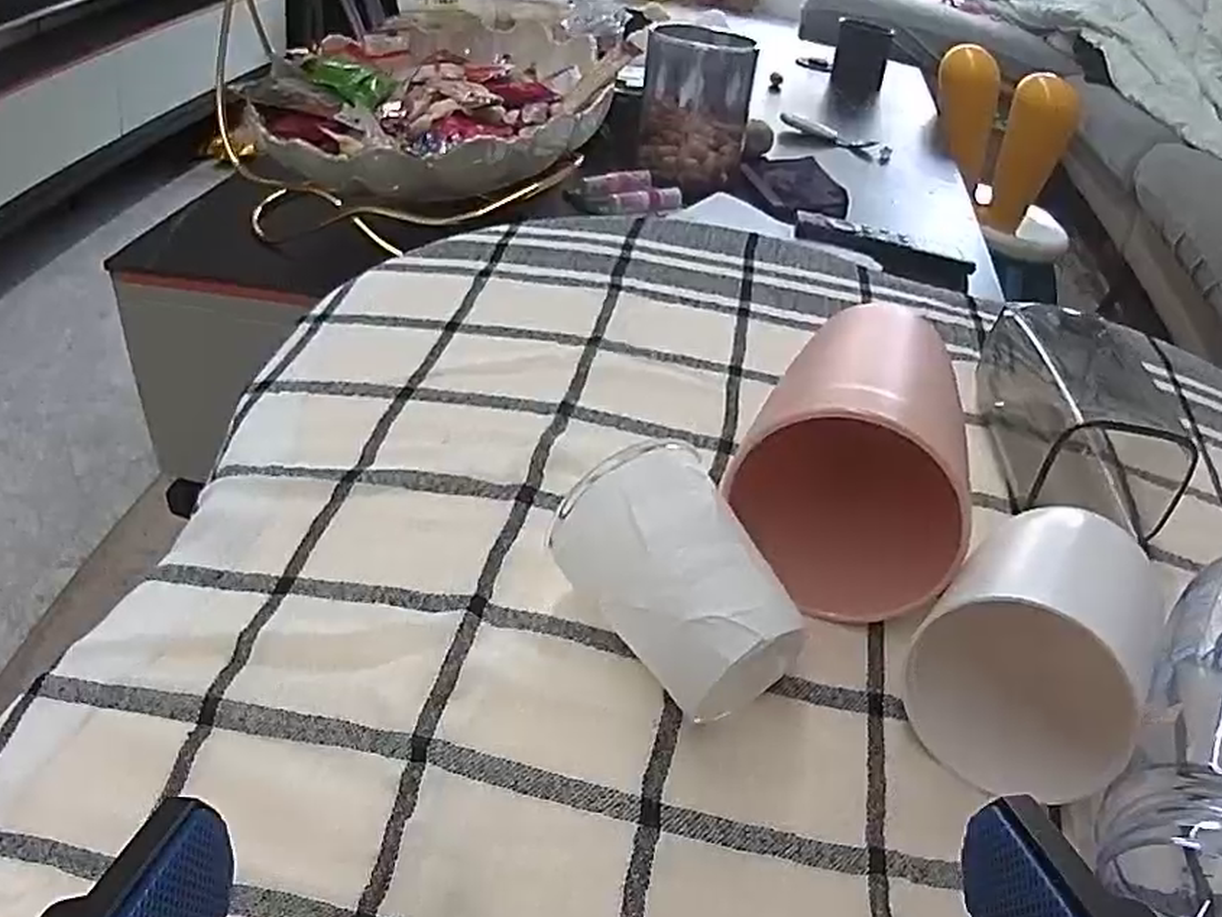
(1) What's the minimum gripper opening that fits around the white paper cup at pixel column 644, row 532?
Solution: I'd put it at 4.4 cm.
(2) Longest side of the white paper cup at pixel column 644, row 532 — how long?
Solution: I'd put the white paper cup at pixel column 644, row 532 at 7.4 cm.
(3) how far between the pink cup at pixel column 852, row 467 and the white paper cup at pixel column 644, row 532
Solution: That's roughly 6.6 cm.
